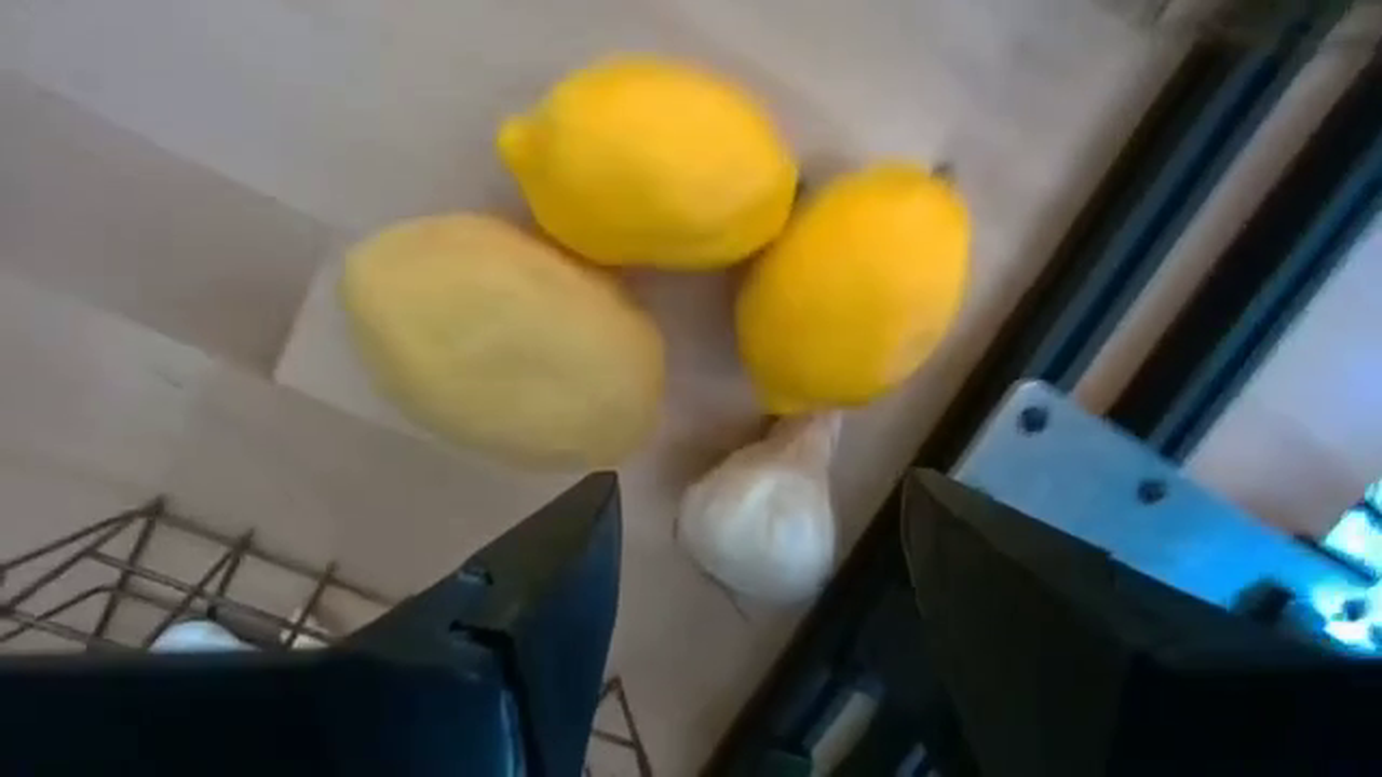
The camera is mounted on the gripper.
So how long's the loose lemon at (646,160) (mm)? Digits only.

66

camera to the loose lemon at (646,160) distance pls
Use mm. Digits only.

148

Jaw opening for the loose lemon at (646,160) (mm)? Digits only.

45

